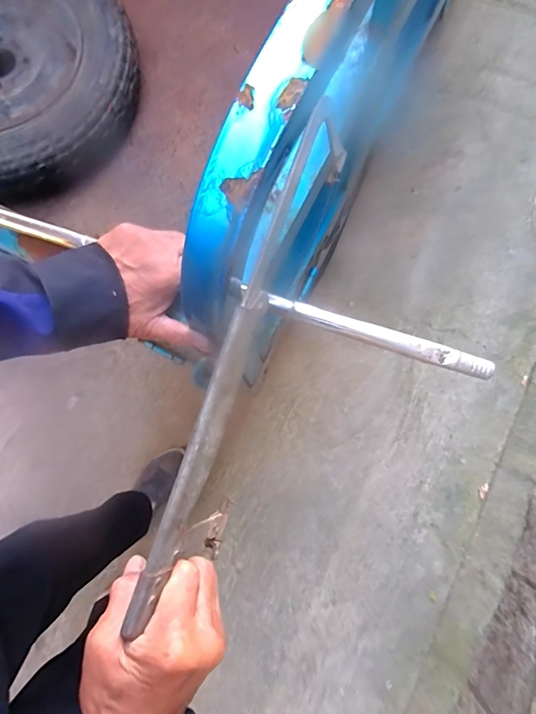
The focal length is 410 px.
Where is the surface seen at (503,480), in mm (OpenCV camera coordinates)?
(667, 351, 1162)

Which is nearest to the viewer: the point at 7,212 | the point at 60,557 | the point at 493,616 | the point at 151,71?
the point at 7,212

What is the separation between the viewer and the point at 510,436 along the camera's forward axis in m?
1.205

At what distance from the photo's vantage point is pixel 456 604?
1.117 meters

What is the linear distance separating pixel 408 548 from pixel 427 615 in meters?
0.169

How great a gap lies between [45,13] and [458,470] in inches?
55.59

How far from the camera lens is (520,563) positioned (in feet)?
3.466

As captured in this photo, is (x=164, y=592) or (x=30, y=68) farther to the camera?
(x=30, y=68)

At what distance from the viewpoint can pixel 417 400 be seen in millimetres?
1232

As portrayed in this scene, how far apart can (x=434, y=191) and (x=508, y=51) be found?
0.659m

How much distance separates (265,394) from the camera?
1.224m

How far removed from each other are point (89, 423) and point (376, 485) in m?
0.868

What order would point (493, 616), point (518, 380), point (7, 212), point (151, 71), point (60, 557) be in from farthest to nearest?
1. point (518, 380)
2. point (493, 616)
3. point (151, 71)
4. point (60, 557)
5. point (7, 212)

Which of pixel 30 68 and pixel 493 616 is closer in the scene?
pixel 30 68

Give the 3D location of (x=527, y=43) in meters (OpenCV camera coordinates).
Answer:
(0.946, -1.140, 1.491)

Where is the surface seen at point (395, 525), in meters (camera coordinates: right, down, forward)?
(0.357, 0.472, 1.151)

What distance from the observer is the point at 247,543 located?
1.188 meters

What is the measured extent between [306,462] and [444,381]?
0.506 metres

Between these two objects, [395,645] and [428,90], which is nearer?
[395,645]

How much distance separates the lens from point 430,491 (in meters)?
1.173

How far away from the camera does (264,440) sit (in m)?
1.213

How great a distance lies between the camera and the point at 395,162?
1.329 m

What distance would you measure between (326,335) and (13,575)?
36.59 inches
